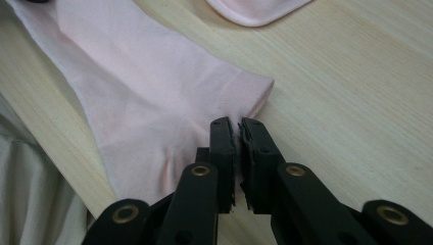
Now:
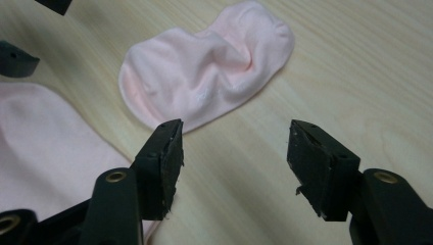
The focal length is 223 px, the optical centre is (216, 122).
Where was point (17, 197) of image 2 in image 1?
[81, 109]
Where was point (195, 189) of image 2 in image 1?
[295, 81]
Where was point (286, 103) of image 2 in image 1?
out of view
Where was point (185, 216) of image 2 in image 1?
[289, 111]
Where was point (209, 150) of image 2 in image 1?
[304, 39]
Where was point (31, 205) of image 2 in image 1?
[99, 115]
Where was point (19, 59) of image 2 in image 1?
moved
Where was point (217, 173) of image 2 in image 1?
[318, 62]
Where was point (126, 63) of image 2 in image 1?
out of view
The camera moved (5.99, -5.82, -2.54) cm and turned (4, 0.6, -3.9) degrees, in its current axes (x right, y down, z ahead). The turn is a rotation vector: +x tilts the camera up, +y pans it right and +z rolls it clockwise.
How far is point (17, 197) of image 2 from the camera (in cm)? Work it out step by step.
Match in image 1: (81, 109)
Lens distortion: small
With the camera's turn undone = (81, 109) rotated by (-4, -0.6, 3.9) degrees = (79, 115)
Disparity in y = 115 − 197 = -82 px
Pixels from centre = 115 − 122 = -7 px
Depth = (focal length × move down − pixels from centre × move ahead) ÷ disparity = (223 × (-5.82) − (-7) × (-2.54)) ÷ (-82) = (-1297.86 − 17.78) ÷ (-82) = -1315.64 ÷ (-82) = 16.0 cm
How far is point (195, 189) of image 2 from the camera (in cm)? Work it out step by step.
Match in image 1: (295, 81)
Lens distortion: small
With the camera's turn undone = (295, 81) rotated by (-4, -0.6, 3.9) degrees = (294, 102)
Disparity in x = 294 − 195 = 99 px
Pixels from centre = 294 − 216 = 78 px
Depth = (focal length × move right − pixels from centre × move ahead) ÷ disparity = (223 × 5.99 − 78 × (-2.54)) ÷ 99 = (1335.77 − (-198.12)) ÷ 99 = 1533.89 ÷ 99 = 15.5 cm
